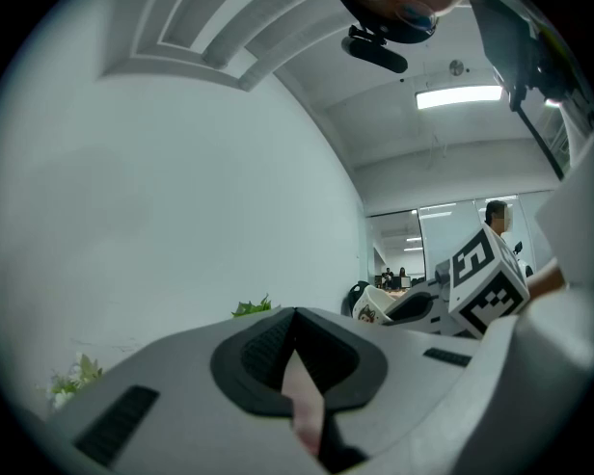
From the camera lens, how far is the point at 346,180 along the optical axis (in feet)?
5.619

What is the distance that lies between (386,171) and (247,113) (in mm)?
2725

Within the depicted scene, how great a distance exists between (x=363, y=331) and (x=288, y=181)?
751mm

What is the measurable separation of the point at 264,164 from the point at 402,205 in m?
2.524

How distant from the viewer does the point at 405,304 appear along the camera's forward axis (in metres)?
0.179

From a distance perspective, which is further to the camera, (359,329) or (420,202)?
(420,202)

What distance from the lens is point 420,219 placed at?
2001 millimetres

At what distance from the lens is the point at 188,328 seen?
298mm

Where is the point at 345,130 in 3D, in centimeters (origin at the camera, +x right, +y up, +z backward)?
(79.3, 172.3, -198.1)

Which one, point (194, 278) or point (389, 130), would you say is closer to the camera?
point (194, 278)

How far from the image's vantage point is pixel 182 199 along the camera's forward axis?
328 mm

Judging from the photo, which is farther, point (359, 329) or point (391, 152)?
point (391, 152)

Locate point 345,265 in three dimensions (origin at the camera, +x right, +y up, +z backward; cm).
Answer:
(45.4, -26.1, -131.1)

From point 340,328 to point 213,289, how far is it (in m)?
0.417

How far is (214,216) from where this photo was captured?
404 millimetres

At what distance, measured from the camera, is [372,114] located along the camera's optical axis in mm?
1612

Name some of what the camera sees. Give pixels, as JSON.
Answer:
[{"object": "cup", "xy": [376, 303]}]

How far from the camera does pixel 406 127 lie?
165.4cm
